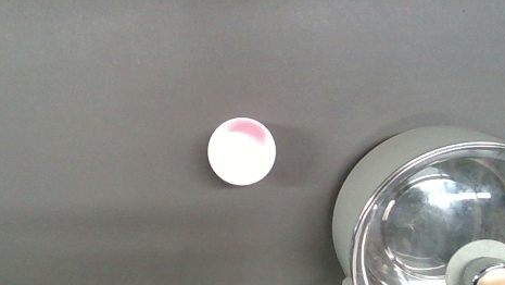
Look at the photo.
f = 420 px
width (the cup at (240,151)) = 8.0 cm.
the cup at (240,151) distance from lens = 50.6 cm.
